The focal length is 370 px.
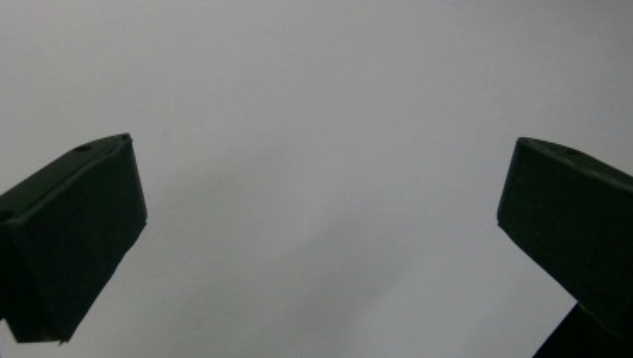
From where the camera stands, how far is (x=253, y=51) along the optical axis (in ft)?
0.90

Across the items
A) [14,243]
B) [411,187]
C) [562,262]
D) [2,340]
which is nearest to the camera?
[14,243]

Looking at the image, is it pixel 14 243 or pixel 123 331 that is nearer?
pixel 14 243

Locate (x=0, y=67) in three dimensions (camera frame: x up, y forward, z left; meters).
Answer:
(0.077, 0.243, 0.217)

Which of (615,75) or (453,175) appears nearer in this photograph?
(453,175)

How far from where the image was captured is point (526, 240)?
0.284 ft

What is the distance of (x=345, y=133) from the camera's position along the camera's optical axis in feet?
0.77

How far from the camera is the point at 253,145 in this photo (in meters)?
0.22

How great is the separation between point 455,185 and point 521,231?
0.14 metres

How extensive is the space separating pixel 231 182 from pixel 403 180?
99mm

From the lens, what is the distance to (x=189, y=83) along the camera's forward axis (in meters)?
0.25

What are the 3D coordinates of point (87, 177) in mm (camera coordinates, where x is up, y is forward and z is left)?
(0, 68, 44)

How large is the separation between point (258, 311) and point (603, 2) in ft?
1.37

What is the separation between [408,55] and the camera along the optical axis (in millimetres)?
286

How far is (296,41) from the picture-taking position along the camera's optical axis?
0.935 ft

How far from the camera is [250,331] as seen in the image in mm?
163

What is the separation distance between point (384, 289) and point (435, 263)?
31 millimetres

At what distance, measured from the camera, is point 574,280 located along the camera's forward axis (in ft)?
0.25

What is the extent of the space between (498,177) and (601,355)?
10.0 cm

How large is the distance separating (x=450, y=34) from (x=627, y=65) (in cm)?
14.1

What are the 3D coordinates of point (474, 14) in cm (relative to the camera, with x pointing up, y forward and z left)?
(14.4, 32.8, -13.8)

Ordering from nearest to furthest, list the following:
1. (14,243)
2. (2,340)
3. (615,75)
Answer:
(14,243) < (2,340) < (615,75)

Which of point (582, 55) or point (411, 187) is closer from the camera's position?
point (411, 187)
